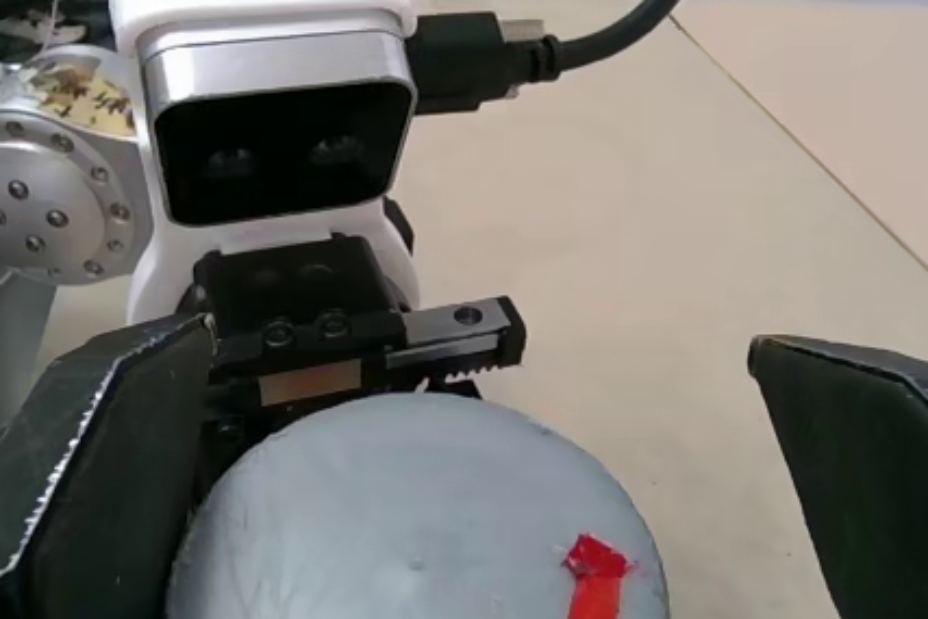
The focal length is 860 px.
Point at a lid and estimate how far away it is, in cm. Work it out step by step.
Pixel: (414, 574)
Edges: (186, 537), (667, 611)
Apparent size = √((667 − 186)² + (611 − 537)²) = 487 px
Actual size ≈ 4.4 cm
Distance = focal length × actual size ÷ apparent size = 860 × 4.4 ÷ 487 = 7.8 cm
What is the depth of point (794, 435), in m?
0.093
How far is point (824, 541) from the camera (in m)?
0.087
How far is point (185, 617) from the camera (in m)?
0.076
